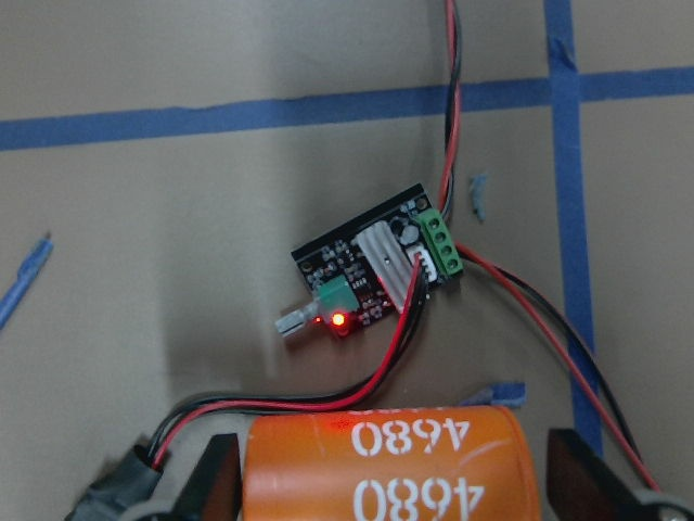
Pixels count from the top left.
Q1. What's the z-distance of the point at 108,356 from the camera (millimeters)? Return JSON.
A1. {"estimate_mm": 172}

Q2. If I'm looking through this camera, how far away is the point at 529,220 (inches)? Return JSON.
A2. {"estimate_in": 7.1}

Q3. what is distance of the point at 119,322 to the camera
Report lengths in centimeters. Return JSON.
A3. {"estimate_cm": 17.2}

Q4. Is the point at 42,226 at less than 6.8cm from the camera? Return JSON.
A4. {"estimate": false}

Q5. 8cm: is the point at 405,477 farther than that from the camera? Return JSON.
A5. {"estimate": true}

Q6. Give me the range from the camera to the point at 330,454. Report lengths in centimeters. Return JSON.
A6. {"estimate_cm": 13.9}

